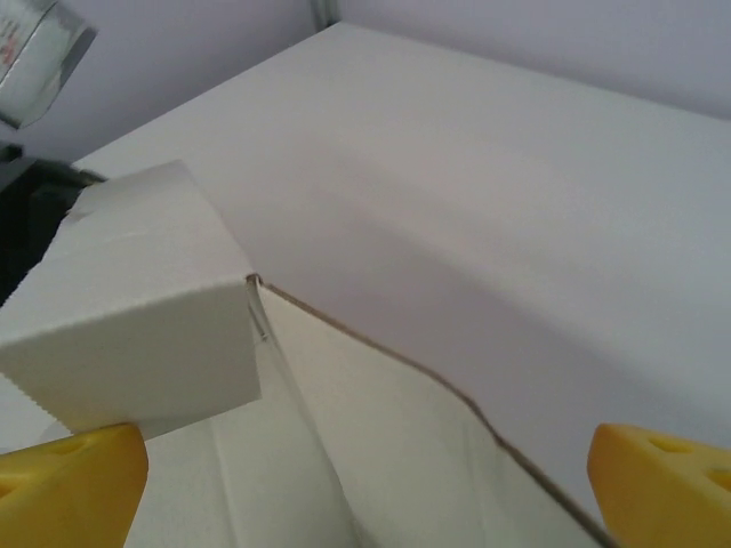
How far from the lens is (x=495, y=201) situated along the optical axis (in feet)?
1.269

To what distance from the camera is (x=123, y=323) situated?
0.082 meters

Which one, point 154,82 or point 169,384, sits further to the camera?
point 154,82

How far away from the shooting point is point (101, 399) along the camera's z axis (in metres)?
0.087

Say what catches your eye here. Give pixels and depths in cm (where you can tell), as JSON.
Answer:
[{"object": "flat panel", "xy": [378, 457]}, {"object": "folded-up panel", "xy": [149, 307], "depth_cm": 8.3}]

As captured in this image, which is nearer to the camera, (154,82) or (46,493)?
(46,493)

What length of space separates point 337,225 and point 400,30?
445 mm

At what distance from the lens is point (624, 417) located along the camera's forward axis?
255 mm

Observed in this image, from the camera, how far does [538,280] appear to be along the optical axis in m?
0.326

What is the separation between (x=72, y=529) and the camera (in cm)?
7.1

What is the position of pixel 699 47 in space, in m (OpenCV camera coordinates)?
(0.318, -0.216, 0.423)

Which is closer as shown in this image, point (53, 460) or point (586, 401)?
point (53, 460)

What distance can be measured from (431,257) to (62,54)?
26.6 cm

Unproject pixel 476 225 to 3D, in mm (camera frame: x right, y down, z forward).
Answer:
(91, -40, 371)

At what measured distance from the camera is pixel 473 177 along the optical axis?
0.412 m

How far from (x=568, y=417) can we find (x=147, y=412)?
0.240 meters

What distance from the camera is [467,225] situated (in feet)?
1.224

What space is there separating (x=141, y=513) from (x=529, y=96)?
50.8 centimetres
